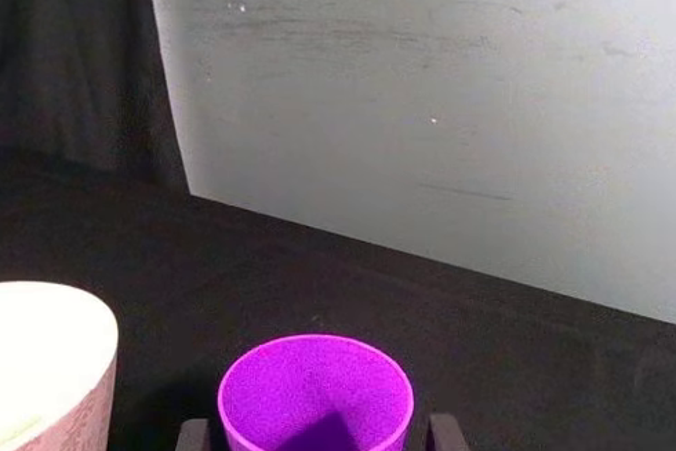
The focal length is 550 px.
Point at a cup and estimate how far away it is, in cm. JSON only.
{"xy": [316, 407], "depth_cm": 22.0}
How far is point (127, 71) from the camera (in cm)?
89.3
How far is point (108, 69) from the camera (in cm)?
91.0
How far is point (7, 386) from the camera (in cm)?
26.9
